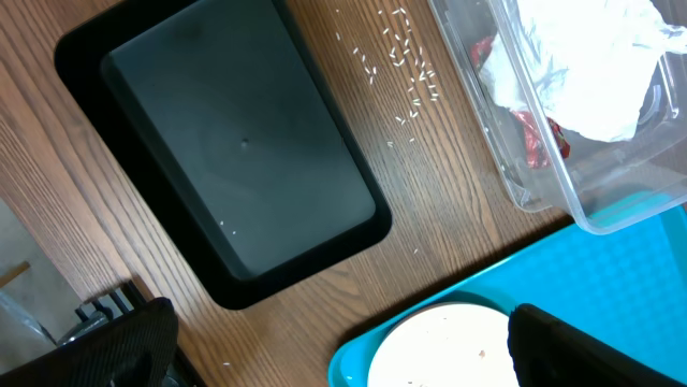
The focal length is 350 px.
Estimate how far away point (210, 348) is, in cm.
38.1
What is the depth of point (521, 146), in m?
0.33
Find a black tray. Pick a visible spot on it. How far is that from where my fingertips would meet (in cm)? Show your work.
Where the fingertips would meet: at (342, 318), depth ≈ 9.5 cm
Black tray: at (97, 74), depth ≈ 30.8 cm
Ahead = object depth − fingertip depth = 30.8 − 9.5 = 21.3 cm
Right of the fingertips ≈ -22.1 cm
Down from the fingertips ≈ -14.1 cm
Straight-line distance = √(ahead² + right² + down²) = √(21.3² + (-22.1)² + (-14.1)²) = 33.8 cm
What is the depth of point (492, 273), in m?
0.37
